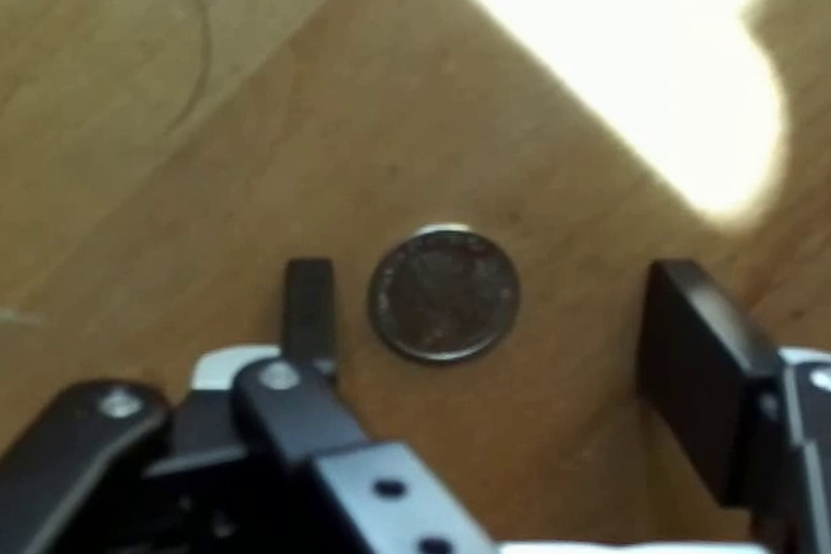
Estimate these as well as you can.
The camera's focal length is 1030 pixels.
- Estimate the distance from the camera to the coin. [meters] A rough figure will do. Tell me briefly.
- The coin sits 0.17 m from the camera.
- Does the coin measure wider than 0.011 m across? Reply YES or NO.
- YES
